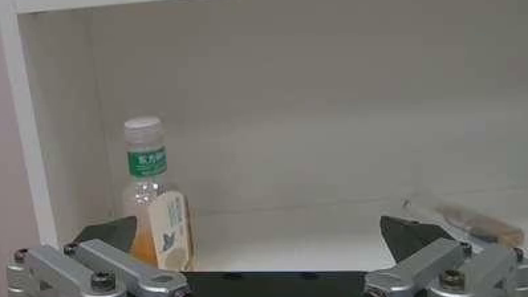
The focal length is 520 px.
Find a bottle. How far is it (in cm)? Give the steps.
Pixel: (149, 198)
Edges: (122, 200), (174, 190)
Size in pixels = √((174 - 122)² + (200 - 190)²) = 53 px
Real size ≈ 5.8 cm
Depth = focal length · real size / size in pixels = 520 · 5.8 / 53 = 56.9 cm
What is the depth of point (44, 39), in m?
0.555
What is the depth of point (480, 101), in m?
0.755
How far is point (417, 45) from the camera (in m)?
0.735
